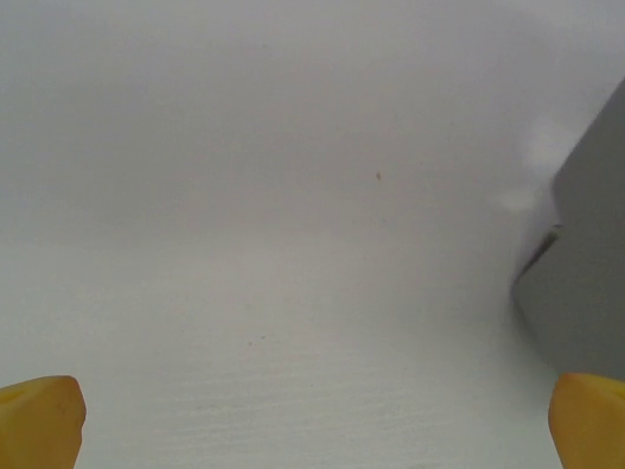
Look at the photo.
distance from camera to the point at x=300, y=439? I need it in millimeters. 206 millimeters
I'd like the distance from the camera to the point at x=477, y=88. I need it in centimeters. 27.3 centimeters
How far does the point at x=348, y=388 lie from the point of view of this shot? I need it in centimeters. 21.7 centimeters
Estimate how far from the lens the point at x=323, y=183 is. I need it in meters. 0.232 meters
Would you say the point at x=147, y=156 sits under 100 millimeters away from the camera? no
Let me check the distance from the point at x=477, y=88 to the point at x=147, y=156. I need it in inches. 7.5 inches
